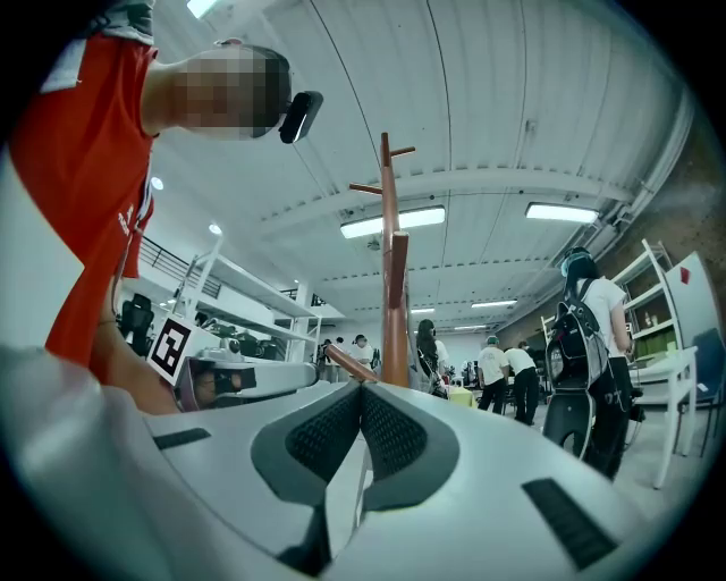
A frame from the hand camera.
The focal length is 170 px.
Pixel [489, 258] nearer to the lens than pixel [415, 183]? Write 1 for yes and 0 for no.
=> 0
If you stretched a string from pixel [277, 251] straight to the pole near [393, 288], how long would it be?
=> Around 317 cm, point to point.
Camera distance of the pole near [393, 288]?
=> It's about 21 cm away.
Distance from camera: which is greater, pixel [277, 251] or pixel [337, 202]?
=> Pixel [277, 251] is the more distant one.
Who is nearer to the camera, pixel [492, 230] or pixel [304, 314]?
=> Pixel [492, 230].
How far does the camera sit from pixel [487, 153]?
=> Roughly 121 cm from the viewpoint.
